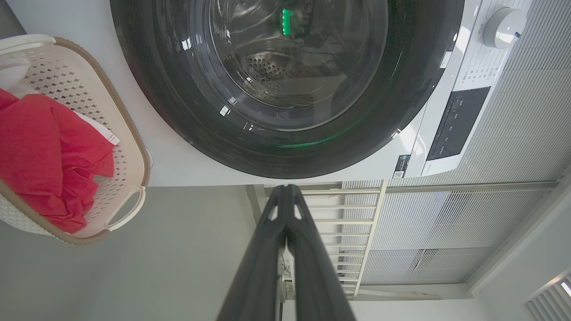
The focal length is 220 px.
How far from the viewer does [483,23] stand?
0.309 metres

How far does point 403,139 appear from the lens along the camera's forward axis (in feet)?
1.355

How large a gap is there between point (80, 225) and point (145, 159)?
16.8 cm

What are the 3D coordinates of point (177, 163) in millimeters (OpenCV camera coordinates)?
(-245, -17, 485)

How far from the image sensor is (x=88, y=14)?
1.126ft

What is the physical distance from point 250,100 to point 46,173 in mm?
354

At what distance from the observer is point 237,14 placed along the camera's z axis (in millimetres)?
345

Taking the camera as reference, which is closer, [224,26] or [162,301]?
[224,26]

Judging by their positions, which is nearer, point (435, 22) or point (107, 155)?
point (435, 22)

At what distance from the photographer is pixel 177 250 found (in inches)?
33.79

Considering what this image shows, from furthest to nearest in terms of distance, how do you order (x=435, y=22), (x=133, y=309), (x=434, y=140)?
(x=133, y=309) > (x=434, y=140) > (x=435, y=22)

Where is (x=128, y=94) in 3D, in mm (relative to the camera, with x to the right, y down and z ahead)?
(-305, -148, 409)

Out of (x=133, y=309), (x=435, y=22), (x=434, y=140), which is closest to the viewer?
(x=435, y=22)

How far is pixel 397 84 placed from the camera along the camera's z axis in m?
0.338

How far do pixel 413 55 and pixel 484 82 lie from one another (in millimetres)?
159

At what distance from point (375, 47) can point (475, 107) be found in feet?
0.698

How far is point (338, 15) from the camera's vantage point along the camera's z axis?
338 millimetres

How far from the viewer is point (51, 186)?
326 millimetres

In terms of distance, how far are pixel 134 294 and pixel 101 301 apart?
125 mm

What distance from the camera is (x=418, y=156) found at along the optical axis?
0.419 meters

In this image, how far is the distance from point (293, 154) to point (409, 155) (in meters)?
0.228

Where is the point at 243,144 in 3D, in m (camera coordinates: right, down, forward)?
(-0.087, -0.055, 0.446)

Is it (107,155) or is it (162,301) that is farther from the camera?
(162,301)
